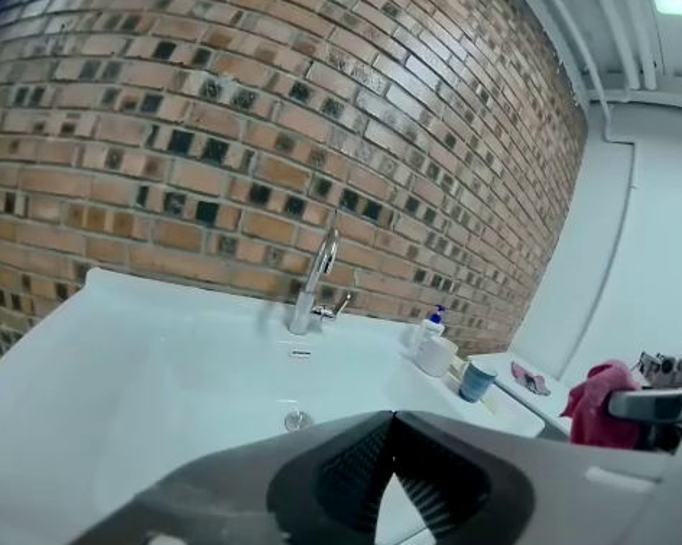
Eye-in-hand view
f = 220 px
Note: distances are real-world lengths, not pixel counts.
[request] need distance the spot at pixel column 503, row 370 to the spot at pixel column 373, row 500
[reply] 992 mm
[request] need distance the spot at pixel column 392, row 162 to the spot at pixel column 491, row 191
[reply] 433 mm
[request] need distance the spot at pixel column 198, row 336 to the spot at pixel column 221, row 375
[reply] 93 mm
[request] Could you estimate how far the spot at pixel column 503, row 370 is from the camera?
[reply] 716 mm
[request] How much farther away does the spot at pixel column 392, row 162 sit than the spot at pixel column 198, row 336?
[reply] 116 mm
